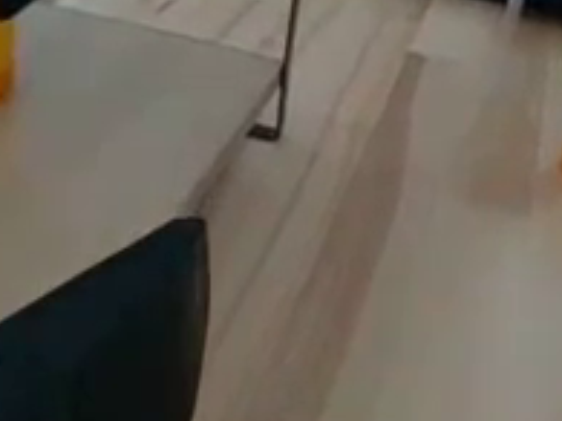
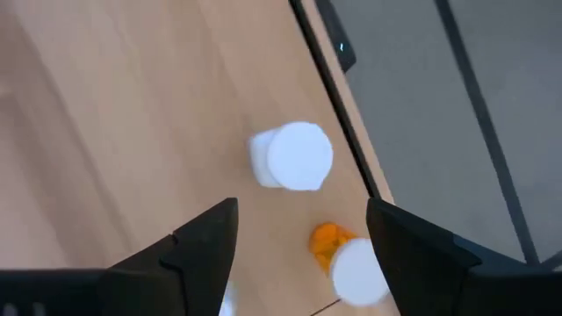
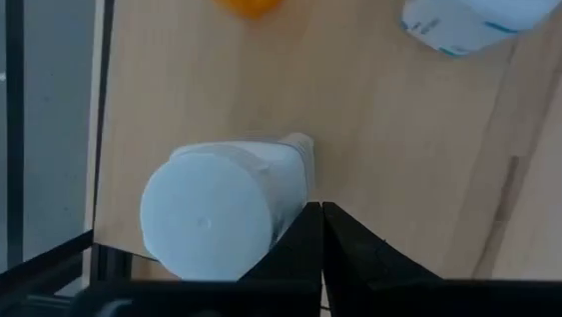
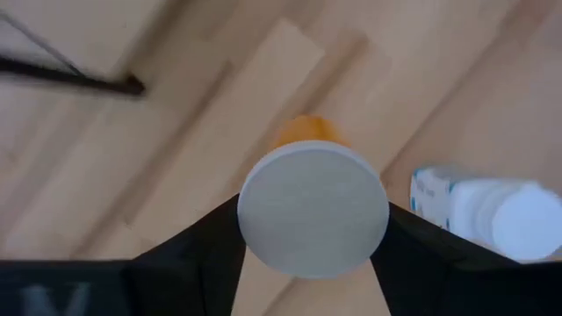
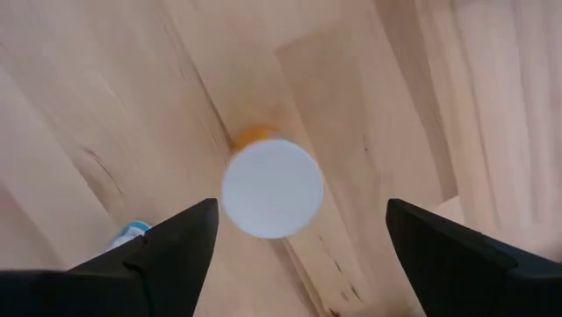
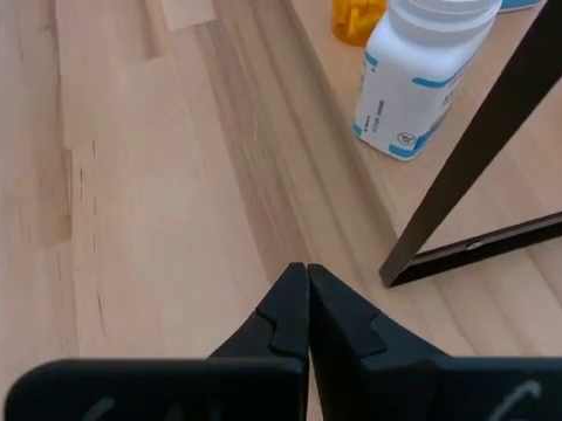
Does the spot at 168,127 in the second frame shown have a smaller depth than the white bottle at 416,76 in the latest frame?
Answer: No
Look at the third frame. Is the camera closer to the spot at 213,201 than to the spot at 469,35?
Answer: Yes
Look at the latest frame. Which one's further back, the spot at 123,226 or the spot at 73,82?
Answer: spot at 73,82
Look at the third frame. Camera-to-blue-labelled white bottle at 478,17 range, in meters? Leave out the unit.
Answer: 0.095
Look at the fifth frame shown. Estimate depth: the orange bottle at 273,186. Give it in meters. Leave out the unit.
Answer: 0.128
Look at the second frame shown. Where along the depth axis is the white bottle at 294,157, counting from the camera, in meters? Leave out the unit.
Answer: 0.159
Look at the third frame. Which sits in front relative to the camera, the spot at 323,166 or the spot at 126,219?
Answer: spot at 323,166
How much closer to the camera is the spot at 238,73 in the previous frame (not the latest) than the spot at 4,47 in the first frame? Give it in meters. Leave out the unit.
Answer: 0.249
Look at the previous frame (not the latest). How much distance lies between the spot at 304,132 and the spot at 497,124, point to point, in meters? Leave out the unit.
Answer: 0.149
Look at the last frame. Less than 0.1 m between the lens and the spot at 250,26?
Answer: No
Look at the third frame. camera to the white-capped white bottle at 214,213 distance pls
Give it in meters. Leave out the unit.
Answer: 0.083
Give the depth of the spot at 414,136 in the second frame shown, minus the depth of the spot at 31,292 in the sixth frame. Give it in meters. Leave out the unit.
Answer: 0.934
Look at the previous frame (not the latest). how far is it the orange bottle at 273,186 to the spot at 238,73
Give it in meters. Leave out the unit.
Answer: 0.082
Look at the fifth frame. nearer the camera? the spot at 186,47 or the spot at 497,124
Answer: spot at 186,47
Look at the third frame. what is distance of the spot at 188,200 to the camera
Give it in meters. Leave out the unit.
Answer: 0.083
